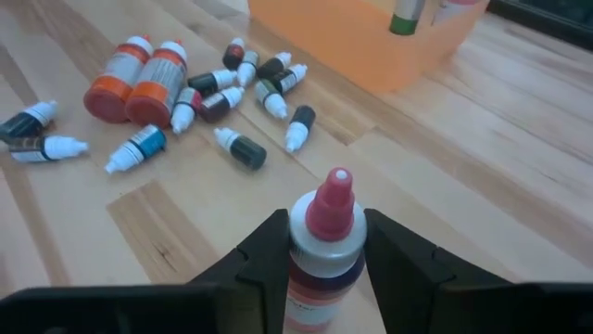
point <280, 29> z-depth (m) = 0.385
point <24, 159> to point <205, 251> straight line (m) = 0.157
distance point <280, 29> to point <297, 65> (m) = 0.105
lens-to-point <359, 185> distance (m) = 0.237
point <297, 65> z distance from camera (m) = 0.311
